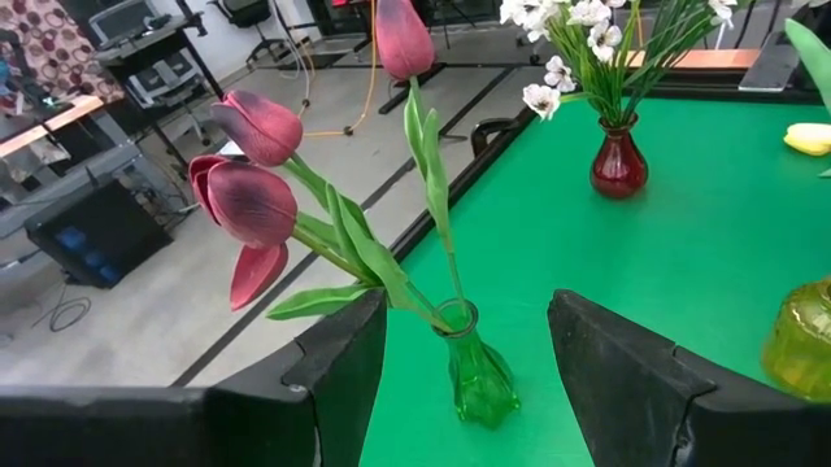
[request] For the next grasp on the maroon tulip at 243,195, shift left or shift right?
[reply] left
[request] Could you work out how far sideways the hand has to go to line up with the green vase at 486,400?
[reply] 4.5 cm to the right
[request] Is the red tulip at 264,127 on the gripper's line, within 5 cm? (Y/N)
[reply] N
